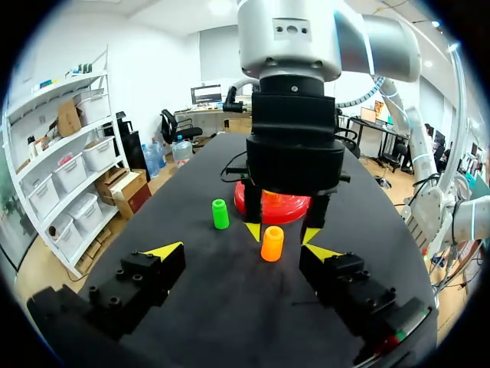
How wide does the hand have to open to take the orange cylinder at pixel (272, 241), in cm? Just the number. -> 2.9
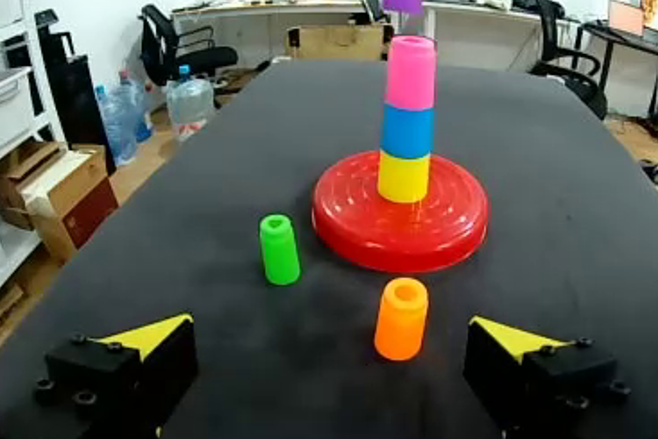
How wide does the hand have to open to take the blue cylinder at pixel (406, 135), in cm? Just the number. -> 4.0
